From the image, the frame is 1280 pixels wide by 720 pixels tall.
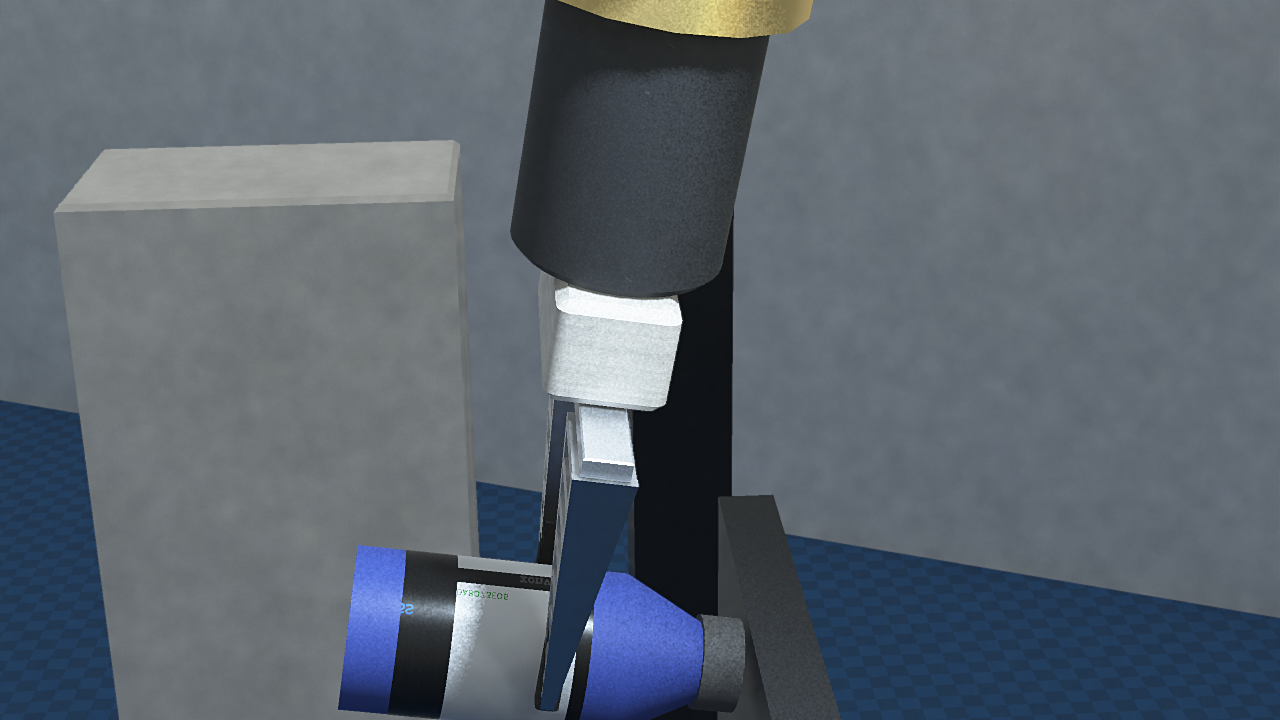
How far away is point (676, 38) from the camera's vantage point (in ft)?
1.539

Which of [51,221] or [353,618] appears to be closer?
[353,618]

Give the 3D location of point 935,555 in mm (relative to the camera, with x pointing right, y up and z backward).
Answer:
(412, -273, -2603)

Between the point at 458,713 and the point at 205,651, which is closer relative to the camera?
the point at 458,713

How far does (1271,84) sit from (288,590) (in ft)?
4.778

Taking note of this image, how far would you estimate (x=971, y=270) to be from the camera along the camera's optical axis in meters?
2.441

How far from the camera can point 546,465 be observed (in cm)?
60.7

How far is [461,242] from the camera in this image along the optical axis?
1277mm

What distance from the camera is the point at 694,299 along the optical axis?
1.295 m

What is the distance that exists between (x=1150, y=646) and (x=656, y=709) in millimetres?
1924

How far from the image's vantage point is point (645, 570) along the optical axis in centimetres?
136.9

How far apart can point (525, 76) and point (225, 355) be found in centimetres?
145.4

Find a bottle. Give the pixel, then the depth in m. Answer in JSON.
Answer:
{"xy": [495, 639], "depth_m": 0.561}

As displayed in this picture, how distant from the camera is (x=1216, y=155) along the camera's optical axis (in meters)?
2.270

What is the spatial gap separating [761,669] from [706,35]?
0.654ft

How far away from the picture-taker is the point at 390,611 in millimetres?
559

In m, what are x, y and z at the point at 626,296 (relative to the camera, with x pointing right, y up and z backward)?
(-0.004, 0.017, -0.504)

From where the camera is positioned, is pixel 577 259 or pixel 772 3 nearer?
pixel 772 3
